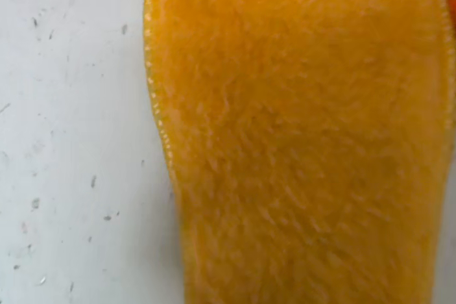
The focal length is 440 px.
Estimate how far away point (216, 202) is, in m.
0.114
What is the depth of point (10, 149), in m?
0.137
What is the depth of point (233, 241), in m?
0.112
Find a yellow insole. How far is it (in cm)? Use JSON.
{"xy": [301, 41], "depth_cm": 11.4}
